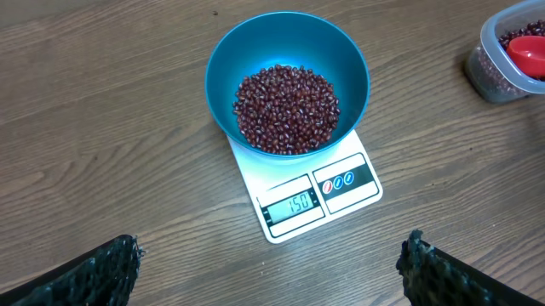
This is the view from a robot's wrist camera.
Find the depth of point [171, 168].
14.1 inches

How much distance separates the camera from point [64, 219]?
13.4 inches

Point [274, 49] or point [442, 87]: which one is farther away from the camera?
Point [442, 87]

